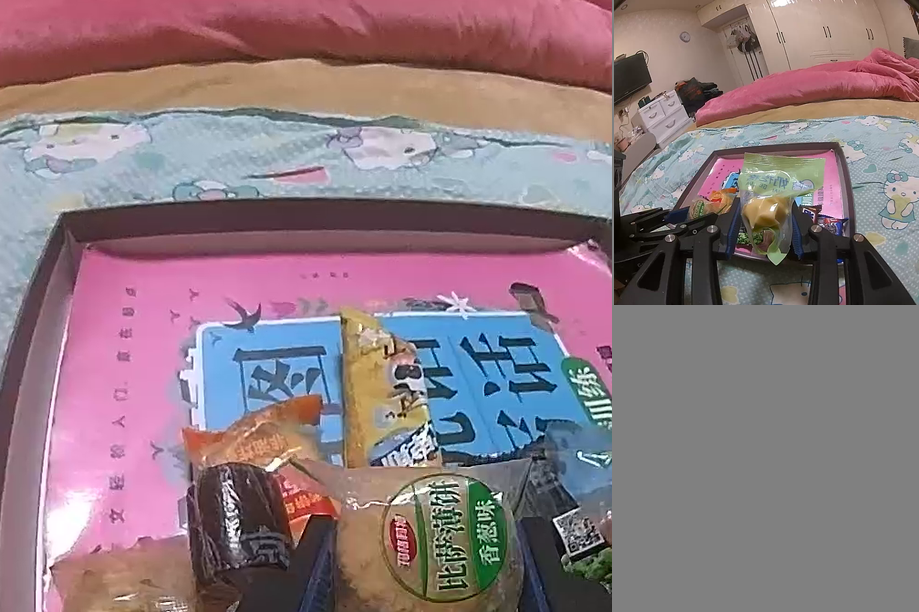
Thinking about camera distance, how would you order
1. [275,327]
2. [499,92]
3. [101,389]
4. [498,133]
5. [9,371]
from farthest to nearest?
[499,92] → [498,133] → [275,327] → [101,389] → [9,371]

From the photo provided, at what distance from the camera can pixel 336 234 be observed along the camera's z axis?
286mm

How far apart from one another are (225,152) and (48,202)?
12.4cm

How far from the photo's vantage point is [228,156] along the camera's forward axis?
36.9 centimetres

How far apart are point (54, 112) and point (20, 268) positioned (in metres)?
0.216

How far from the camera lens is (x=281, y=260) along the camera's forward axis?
0.917 feet

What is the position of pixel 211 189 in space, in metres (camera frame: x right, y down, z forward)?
(-0.059, -0.071, 0.338)

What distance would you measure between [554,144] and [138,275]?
365 mm

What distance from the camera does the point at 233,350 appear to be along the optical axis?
23.2 cm

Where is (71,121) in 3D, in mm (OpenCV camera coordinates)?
(-187, -146, 396)

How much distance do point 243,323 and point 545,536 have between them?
0.560 ft

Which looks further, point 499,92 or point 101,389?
point 499,92

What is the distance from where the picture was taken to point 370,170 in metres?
0.372

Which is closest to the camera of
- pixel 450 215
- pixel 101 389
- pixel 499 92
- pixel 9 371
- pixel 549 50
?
pixel 9 371

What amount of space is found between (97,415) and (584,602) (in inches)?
7.00

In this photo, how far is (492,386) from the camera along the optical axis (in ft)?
0.740

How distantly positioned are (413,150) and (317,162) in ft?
0.239

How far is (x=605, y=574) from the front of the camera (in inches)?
5.40

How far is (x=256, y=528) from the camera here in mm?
123

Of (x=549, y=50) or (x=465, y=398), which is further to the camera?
(x=549, y=50)

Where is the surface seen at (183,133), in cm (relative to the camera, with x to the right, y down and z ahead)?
(-9.1, -12.3, 38.5)

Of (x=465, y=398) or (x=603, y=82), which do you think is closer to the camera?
(x=465, y=398)

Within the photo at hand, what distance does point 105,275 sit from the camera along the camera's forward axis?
0.835 ft
